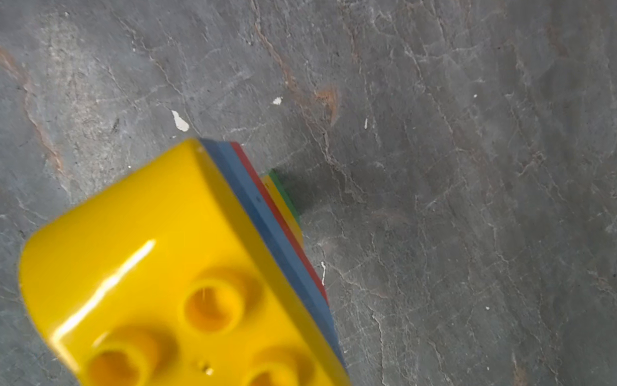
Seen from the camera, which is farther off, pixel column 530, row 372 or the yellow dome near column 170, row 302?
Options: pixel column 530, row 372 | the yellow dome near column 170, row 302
pixel column 530, row 372
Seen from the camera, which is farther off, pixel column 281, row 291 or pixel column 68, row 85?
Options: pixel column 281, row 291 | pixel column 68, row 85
pixel column 68, row 85
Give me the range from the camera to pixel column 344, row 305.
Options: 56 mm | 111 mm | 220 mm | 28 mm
220 mm
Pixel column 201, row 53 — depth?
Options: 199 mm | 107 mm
199 mm
